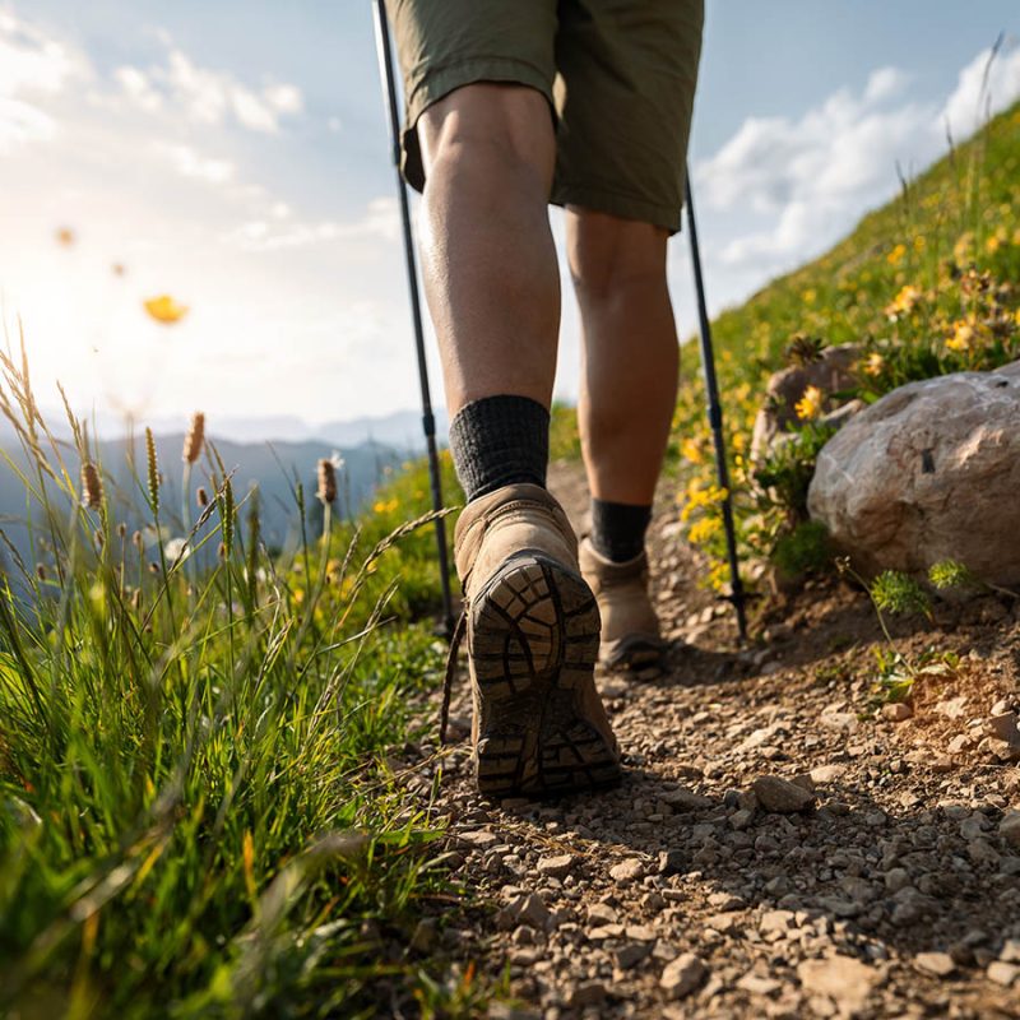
From where this photo was taken, how far away is the hiking boot at <531, 650>?

The range from the camera to the hiking boot at <531, 650> is 1069 millimeters.

Which is nearer to the camera, would you say: the black ankle sock at <500, 444> or the black pole shaft at <715, 420>?

Depth-wise, of the black ankle sock at <500, 444> and the black pole shaft at <715, 420>, the nearer is the black ankle sock.

How wide does the hand have to open to take the black ankle sock at <500, 444>?

Measured across, the black ankle sock at <500, 444> comes to 89 millimeters.

Set the gripper width for the small stone at <838, 981>: how wide is it?

The small stone at <838, 981> is approximately 38 millimeters in width.

Give me the width of the hiking boot at <531, 650>, please.

The span of the hiking boot at <531, 650> from edge to edge is 103 millimeters.

